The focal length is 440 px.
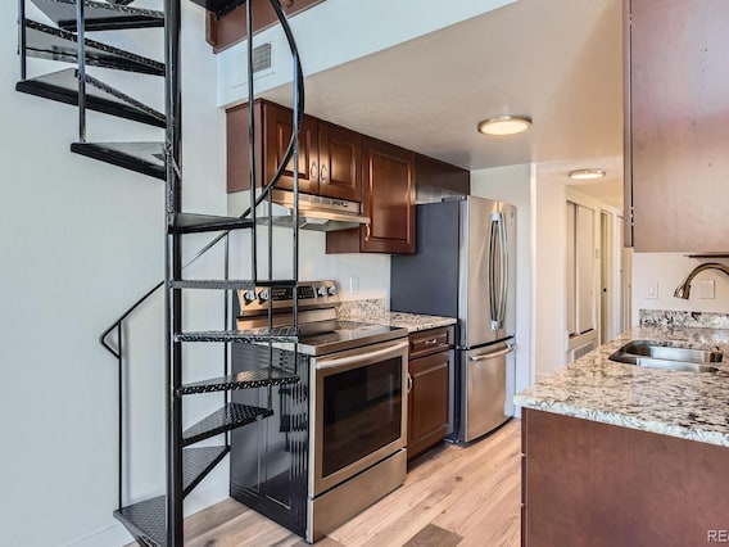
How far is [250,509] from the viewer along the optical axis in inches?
98.2

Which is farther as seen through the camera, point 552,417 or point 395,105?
point 395,105

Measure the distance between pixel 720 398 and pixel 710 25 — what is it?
1.06 m

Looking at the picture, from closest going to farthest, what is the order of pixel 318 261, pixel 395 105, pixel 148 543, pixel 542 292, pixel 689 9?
1. pixel 689 9
2. pixel 148 543
3. pixel 395 105
4. pixel 318 261
5. pixel 542 292

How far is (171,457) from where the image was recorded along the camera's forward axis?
164 cm

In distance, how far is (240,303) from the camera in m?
2.53

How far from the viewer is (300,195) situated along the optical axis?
2530 mm

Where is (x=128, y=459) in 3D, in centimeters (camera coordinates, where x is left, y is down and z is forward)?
(116, 91, 222)

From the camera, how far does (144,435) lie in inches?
89.7

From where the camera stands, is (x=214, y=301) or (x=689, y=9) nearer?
(x=689, y=9)

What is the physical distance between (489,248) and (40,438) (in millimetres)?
2917

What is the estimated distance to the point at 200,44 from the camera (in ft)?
8.08

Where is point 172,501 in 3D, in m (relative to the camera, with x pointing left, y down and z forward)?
(0.70, 0.83, 1.64)

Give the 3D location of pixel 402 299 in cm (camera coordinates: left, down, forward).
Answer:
(-31, 22, 361)

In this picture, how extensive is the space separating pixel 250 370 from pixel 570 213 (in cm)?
405

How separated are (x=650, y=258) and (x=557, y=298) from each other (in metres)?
2.01

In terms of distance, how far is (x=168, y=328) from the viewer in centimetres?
167

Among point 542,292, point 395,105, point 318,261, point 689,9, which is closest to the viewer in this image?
point 689,9

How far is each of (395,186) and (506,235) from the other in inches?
39.9

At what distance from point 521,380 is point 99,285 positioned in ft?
10.6

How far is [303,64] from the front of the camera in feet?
6.96

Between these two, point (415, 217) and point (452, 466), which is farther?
point (415, 217)

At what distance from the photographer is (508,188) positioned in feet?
13.0
